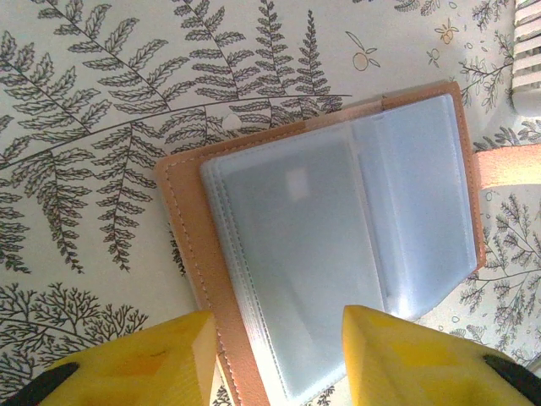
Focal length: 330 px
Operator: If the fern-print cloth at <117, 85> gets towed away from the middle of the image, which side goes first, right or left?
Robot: left
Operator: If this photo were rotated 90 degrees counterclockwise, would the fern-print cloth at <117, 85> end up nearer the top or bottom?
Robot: bottom
